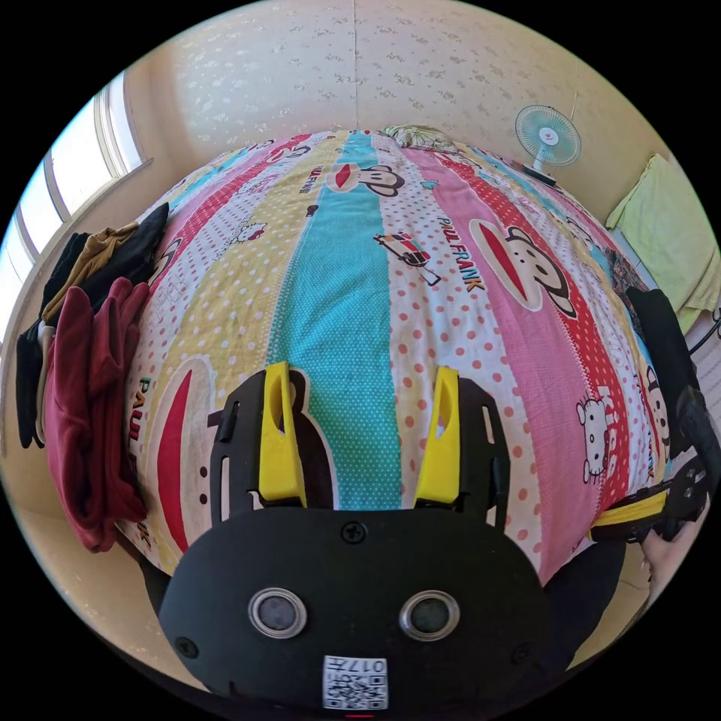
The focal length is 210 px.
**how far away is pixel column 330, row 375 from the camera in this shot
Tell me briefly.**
Roughly 16.4 cm.

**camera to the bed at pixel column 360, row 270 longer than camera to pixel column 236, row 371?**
yes

